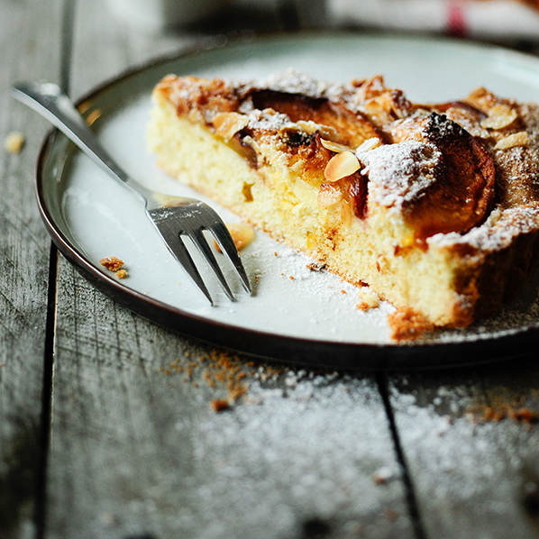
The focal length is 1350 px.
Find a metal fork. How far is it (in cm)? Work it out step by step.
Position in the image: (155, 204)
Edges: (25, 82), (250, 287)
Apparent size = √((250 − 25)² + (287 − 82)²) = 304 px
True size ≈ 7.9 cm
Depth = focal length × true size / apparent size = 1350 × 7.9 / 304 = 35.1 cm
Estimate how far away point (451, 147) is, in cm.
34.8
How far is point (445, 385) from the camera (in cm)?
31.5
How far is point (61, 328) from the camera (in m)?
0.329
